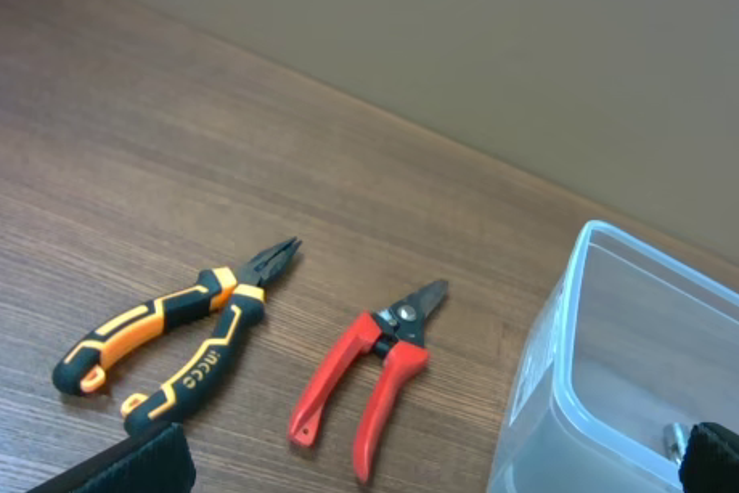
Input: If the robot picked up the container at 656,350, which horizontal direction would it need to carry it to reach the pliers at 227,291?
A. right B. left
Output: B
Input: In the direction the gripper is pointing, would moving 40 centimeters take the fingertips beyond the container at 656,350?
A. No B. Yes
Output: B
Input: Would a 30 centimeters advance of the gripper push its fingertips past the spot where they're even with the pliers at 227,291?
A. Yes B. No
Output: A
